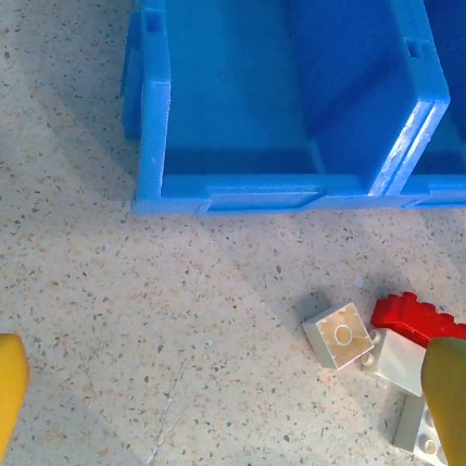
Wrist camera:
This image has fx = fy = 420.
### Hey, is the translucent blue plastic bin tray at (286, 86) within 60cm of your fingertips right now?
Yes

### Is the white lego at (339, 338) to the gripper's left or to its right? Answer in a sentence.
Relative to the end effector, the white lego at (339, 338) falls on the right.

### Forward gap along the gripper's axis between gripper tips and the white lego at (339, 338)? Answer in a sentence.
The white lego at (339, 338) lies ahead of the gripper tips, along the gripper axis, by 13.4cm.

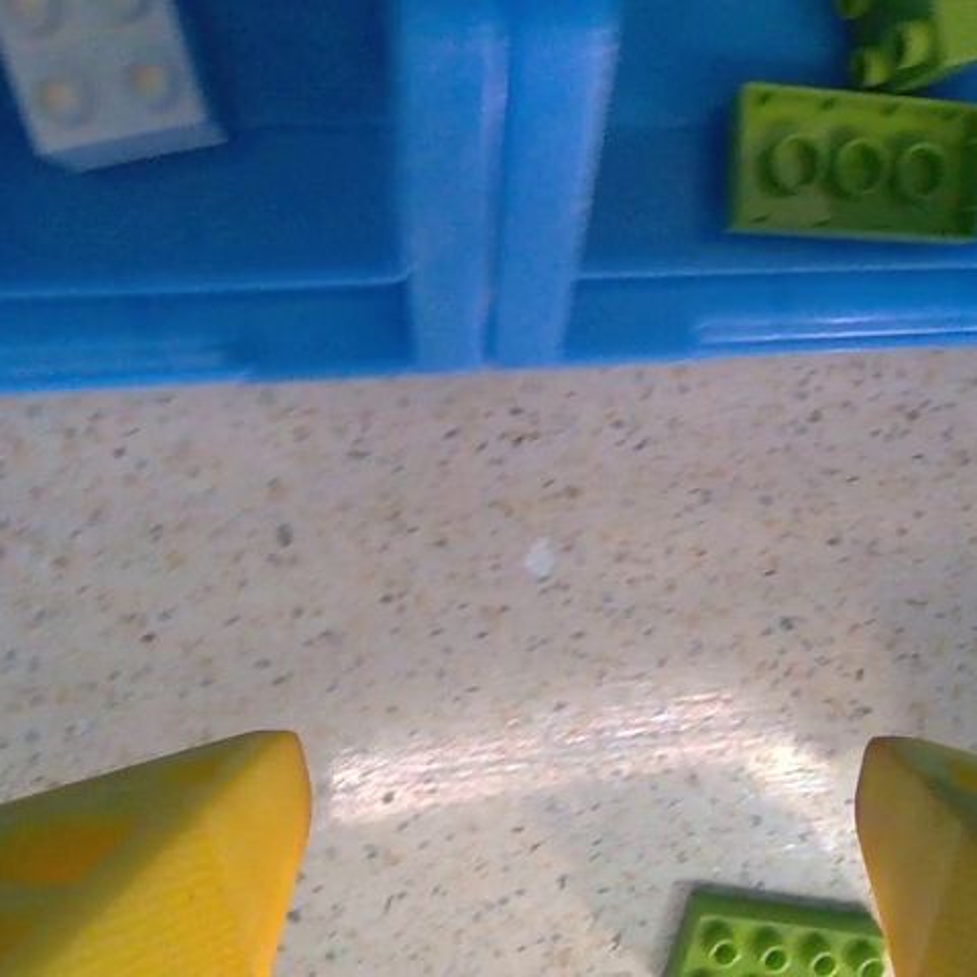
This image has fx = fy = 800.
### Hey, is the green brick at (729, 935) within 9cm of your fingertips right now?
No

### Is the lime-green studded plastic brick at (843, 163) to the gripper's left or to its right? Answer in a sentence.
Relative to the end effector, the lime-green studded plastic brick at (843, 163) falls on the right.

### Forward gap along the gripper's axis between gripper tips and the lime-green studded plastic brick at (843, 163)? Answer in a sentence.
The lime-green studded plastic brick at (843, 163) lies ahead of the gripper tips, along the gripper axis, by 13.4cm.

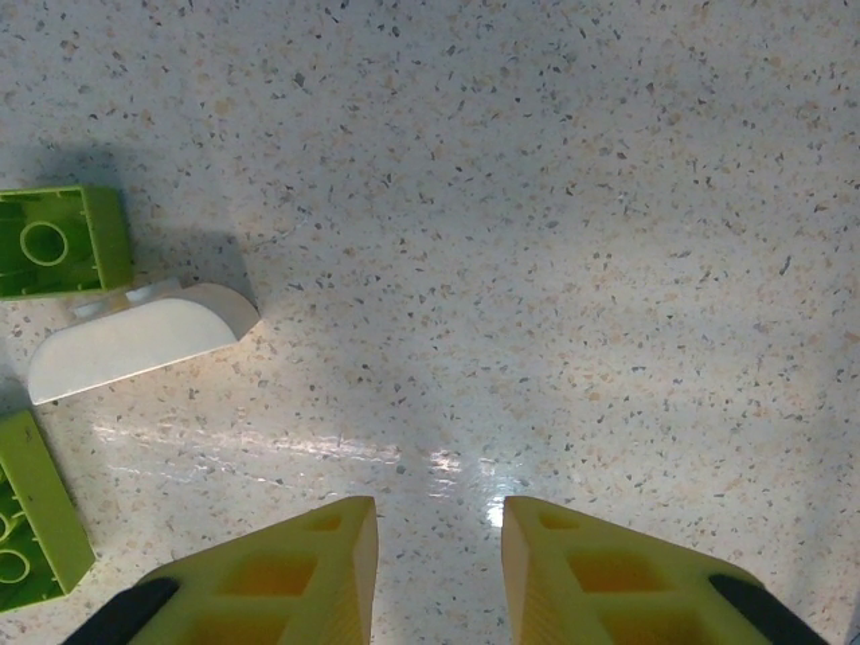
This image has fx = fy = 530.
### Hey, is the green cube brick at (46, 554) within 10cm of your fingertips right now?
No

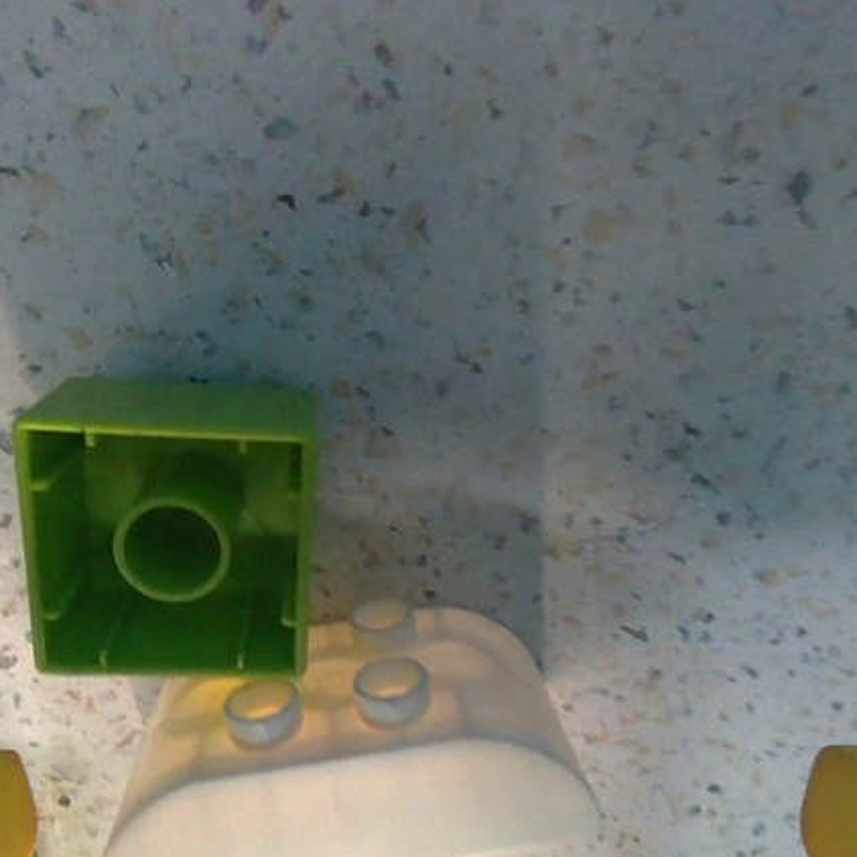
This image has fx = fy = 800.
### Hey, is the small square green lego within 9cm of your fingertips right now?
Yes

